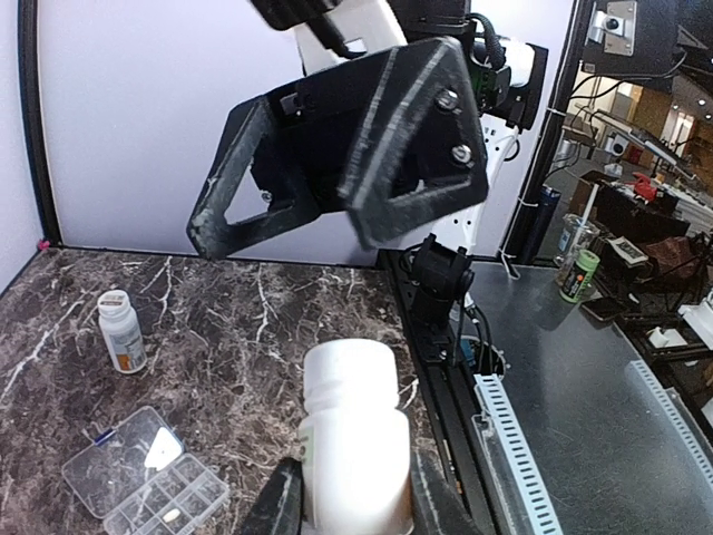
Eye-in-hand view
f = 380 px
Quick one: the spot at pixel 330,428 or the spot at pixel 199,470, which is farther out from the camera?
spot at pixel 199,470
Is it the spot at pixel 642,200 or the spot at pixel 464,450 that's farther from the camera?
spot at pixel 642,200
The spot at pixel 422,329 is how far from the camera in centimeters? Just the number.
58.4
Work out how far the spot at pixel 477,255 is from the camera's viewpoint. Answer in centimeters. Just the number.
82.1
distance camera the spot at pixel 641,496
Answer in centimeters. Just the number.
35.1
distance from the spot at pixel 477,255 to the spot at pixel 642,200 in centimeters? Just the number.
326.2
